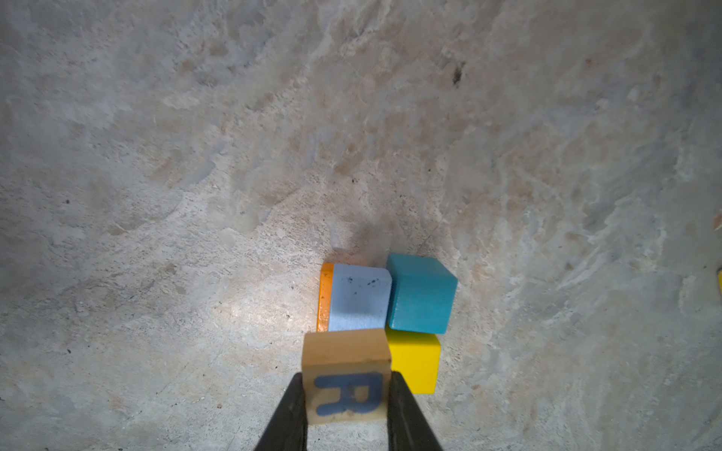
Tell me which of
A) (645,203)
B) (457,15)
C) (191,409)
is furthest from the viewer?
(191,409)

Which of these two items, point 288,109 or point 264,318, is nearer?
point 288,109

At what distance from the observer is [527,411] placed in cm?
18.1

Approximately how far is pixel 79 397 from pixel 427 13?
301mm

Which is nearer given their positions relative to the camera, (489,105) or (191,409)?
(489,105)

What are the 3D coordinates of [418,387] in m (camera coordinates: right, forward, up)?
(0.039, 0.138, -0.073)

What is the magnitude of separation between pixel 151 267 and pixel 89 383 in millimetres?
95

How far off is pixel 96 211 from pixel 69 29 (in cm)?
8.1

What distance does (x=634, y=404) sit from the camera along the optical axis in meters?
0.181

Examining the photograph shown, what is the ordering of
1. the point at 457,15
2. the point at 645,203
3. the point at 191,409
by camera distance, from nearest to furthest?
the point at 457,15, the point at 645,203, the point at 191,409

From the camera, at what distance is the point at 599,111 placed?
13.3cm

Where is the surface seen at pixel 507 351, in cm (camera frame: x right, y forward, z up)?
(10.6, 16.9, -6.7)

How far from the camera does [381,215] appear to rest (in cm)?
14.5

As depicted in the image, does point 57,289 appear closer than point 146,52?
No

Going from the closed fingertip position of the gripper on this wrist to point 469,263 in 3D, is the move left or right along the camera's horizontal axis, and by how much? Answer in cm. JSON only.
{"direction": "right", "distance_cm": 7.5}

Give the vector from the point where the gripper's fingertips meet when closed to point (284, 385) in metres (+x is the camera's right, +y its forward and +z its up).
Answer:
(-0.041, 0.077, -0.039)

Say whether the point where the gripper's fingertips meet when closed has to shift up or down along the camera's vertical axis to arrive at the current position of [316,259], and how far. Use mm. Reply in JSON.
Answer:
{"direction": "up", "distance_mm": 41}

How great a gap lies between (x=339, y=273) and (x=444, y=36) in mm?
120

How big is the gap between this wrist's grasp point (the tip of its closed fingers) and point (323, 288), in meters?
0.054

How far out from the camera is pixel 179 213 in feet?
0.466

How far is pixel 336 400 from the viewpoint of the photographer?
0.293ft

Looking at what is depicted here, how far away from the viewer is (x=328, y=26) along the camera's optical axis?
122 millimetres

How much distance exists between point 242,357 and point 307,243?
0.084 meters

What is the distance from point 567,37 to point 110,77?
22.5cm

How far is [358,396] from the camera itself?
8.9cm

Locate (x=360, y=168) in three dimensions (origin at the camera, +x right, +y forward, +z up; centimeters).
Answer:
(0.7, 13.8, 3.8)

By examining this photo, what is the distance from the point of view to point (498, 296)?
0.159 metres
